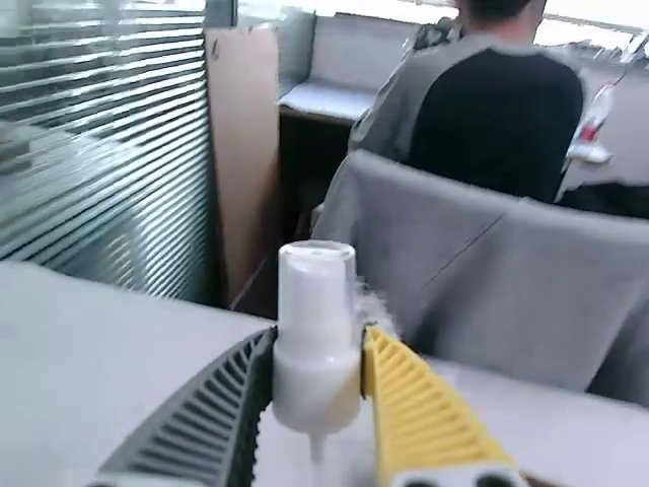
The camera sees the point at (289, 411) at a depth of 11.9 cm.
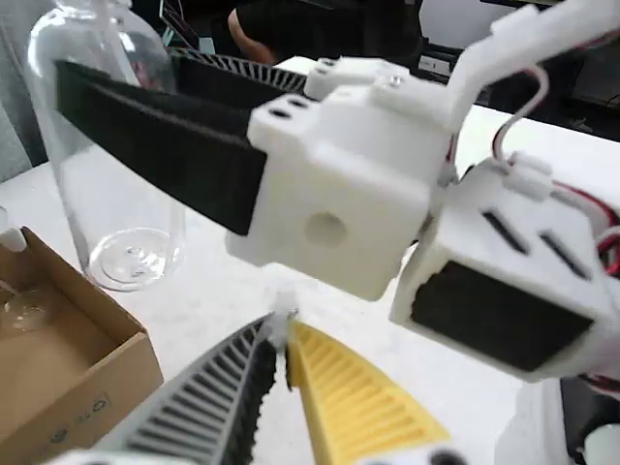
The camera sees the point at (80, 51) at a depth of 13.0 cm.
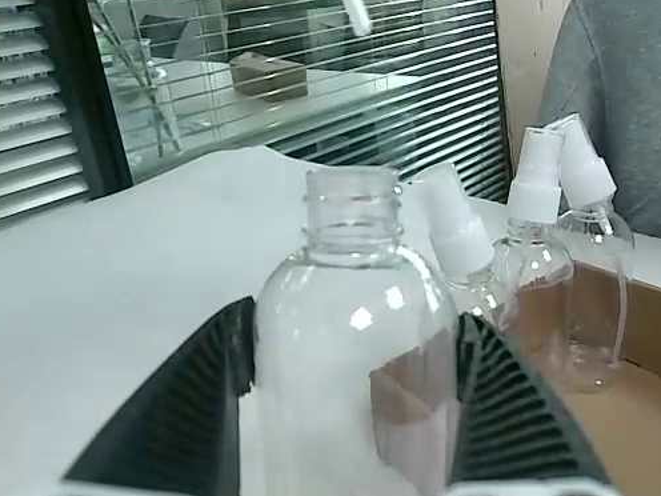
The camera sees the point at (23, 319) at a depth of 49.1 cm.
